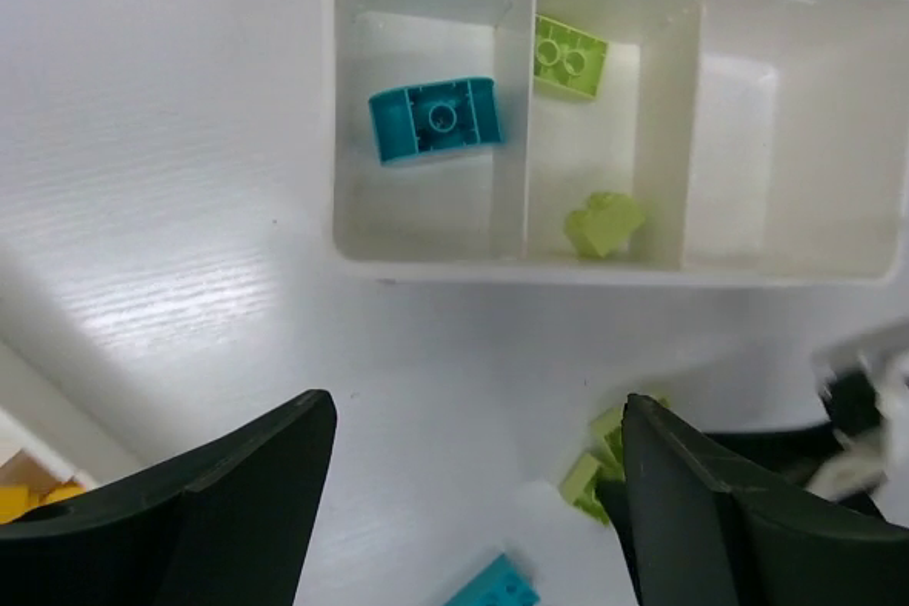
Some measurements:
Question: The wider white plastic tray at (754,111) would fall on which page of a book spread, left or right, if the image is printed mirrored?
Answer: left

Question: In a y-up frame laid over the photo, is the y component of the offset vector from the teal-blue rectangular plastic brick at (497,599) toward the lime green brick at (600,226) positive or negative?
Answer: positive

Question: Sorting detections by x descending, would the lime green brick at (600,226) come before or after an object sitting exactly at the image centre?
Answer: before

